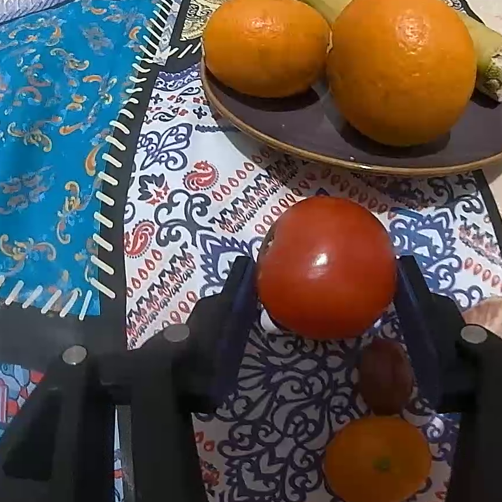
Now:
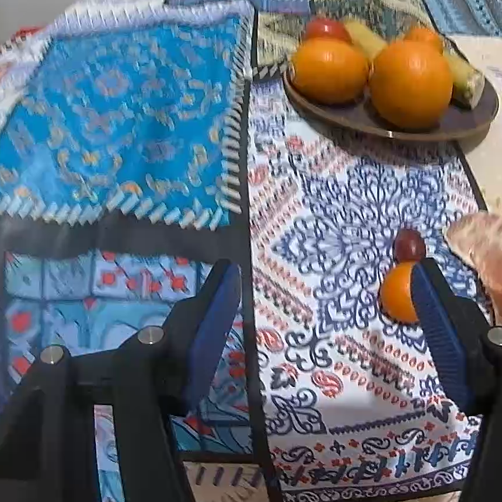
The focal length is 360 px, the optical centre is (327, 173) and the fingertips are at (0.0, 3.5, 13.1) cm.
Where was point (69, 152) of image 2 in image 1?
out of view
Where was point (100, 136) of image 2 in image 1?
out of view
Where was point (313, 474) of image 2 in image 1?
out of view
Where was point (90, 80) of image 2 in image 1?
out of view
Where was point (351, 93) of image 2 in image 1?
[298, 82]
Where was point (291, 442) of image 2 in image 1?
out of view
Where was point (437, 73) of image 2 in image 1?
[450, 51]
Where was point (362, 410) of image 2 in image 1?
out of view
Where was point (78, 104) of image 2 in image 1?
out of view
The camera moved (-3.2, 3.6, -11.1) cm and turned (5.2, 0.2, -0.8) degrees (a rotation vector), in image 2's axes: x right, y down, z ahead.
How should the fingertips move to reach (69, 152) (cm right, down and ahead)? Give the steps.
Match in image 1: out of view, so can't triangulate
Depth ≈ 21.6 cm
Right of the camera ≈ -19.2 cm
Down from the camera ≈ -1.6 cm
From the fingertips = (right, down, depth) - fingertips = (-19.2, -1.6, 21.6) - (0.0, 3.5, 13.1) = (-19.2, -5.1, 8.5) cm
Would the fingertips close on that exact spot? no
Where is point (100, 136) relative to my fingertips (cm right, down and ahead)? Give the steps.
Match in image 1: out of view, so can't triangulate
Depth ≈ 23.2 cm
Right of the camera ≈ -17.2 cm
Down from the camera ≈ -2.8 cm
From the fingertips = (right, down, depth) - fingertips = (-17.2, -2.8, 23.2) - (0.0, 3.5, 13.1) = (-17.2, -6.3, 10.1) cm
Would the fingertips close on that exact spot? no
